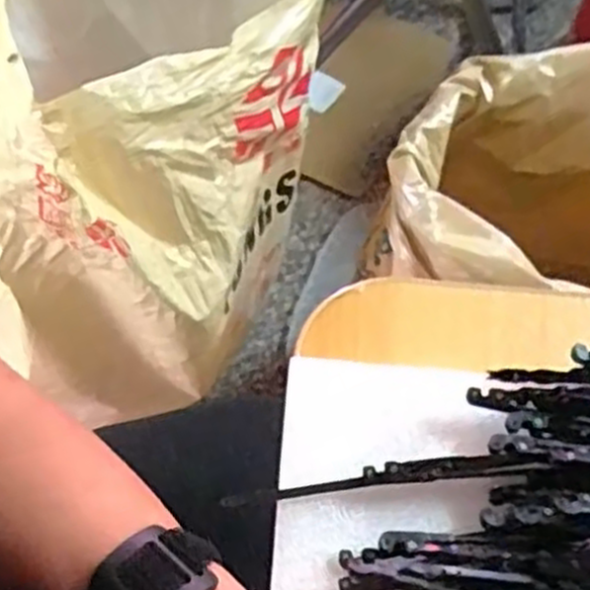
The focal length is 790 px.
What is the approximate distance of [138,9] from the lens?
83.6 centimetres

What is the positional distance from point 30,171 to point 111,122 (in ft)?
0.253

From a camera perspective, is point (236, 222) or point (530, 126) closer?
point (236, 222)

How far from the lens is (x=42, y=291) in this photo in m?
0.708

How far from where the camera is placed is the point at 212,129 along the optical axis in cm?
65.6

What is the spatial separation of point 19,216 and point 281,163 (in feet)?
0.904

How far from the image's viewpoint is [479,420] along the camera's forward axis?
1.153 feet

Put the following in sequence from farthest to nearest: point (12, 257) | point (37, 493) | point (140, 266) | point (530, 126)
1. point (530, 126)
2. point (12, 257)
3. point (140, 266)
4. point (37, 493)

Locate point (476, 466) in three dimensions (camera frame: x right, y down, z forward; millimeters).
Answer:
(74, 73, 330)

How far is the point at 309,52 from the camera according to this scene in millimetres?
746

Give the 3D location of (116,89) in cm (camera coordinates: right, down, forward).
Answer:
(-13.4, -14.6, 60.0)

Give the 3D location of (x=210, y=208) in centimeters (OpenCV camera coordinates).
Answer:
(-7.6, -7.0, 69.1)

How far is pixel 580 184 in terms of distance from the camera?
856 millimetres

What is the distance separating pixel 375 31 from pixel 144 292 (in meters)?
0.995

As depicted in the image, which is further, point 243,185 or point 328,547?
point 243,185

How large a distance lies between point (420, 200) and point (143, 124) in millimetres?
235

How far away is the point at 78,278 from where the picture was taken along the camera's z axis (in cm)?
73.5

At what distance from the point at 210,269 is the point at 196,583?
1.508 feet

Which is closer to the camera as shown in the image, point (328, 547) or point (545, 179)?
point (328, 547)

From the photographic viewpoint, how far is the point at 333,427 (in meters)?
0.351

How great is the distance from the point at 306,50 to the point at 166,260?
8.80 inches

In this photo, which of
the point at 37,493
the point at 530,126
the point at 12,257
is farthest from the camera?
the point at 530,126

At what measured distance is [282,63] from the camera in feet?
2.310
